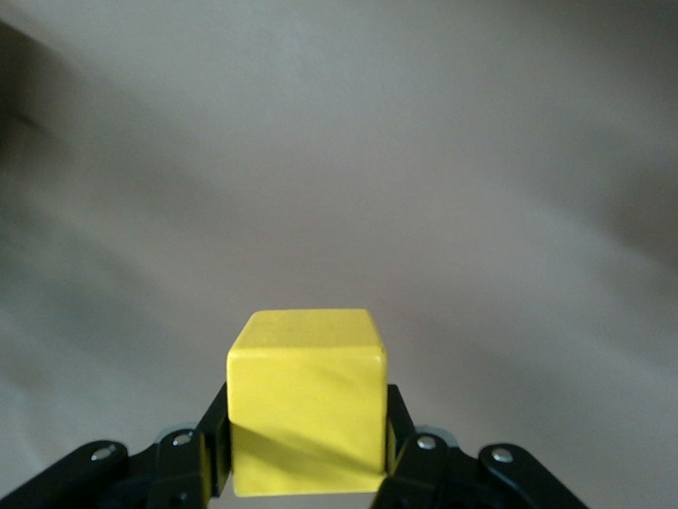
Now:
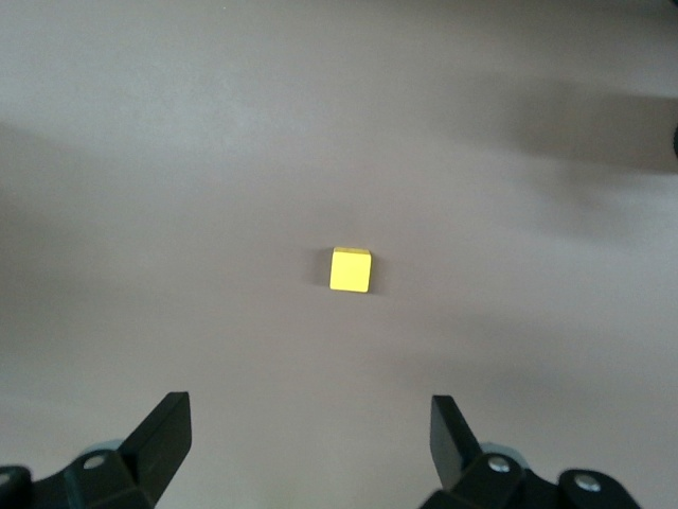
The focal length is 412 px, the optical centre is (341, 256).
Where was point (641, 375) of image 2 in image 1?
out of view
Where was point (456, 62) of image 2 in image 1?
[573, 102]
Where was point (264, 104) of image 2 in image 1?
[323, 83]
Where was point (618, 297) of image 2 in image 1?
[662, 439]
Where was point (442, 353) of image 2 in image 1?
[433, 425]
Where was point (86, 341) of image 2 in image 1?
[63, 280]
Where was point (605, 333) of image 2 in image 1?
[629, 471]
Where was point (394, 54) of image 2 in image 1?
[499, 70]
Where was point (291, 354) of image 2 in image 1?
hidden
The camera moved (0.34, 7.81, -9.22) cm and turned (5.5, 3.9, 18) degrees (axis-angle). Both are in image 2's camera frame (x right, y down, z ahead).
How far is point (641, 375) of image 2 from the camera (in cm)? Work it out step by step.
Same point in image 1: out of view, so can't triangulate
Depth: about 58.4 cm
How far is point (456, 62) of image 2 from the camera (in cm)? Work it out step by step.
Same point in image 1: (573, 102)
Lens distortion: small
Corrected for the turn = (573, 102) rotated by (-5.5, -3.9, -18) degrees = (482, 94)
Parallax in y = 94 - 62 = 32 px
Pixels from centre = 94 - 256 = -162 px
Depth = (focal length * move down - pixels from centre * move ahead) / parallax = (412 * 7.81 - (-162) * (-9.22)) / 32 = (3217.72 - 1493.64) / 32 = 1724.08 / 32 = 53.9 cm
